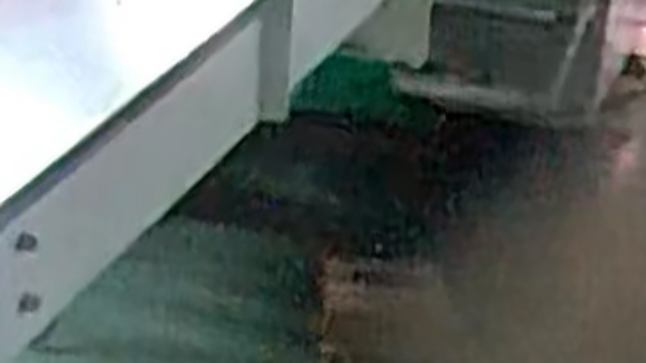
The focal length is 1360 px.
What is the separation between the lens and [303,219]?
2.194m

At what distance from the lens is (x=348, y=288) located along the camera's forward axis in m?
2.189

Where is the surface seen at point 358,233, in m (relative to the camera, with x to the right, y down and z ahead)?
(0.058, 0.084, 2.193)

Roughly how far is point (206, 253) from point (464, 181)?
0.433 metres

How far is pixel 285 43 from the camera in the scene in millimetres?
1364

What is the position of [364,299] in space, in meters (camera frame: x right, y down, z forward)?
(0.066, 0.190, 2.185)

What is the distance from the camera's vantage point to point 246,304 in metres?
2.177

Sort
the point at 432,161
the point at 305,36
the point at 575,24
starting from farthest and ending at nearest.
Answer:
the point at 575,24 > the point at 432,161 > the point at 305,36

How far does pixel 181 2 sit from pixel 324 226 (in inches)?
32.75

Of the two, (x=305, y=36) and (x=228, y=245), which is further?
(x=228, y=245)

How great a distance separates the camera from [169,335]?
2.135 metres

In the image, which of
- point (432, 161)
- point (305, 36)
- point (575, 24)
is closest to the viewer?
point (305, 36)

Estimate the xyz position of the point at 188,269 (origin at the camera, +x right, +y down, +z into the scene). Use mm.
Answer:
(-215, 140, 2172)

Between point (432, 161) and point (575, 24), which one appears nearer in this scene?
point (432, 161)

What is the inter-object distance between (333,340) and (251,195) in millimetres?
268

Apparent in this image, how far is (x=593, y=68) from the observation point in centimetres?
246.7

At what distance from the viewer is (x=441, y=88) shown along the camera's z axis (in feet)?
6.779

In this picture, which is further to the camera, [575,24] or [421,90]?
[575,24]

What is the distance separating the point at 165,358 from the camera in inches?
83.26

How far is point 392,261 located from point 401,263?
1.8 cm

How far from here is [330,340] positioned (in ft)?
7.149

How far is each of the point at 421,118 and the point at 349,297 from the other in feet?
1.088

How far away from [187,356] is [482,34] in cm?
78.8
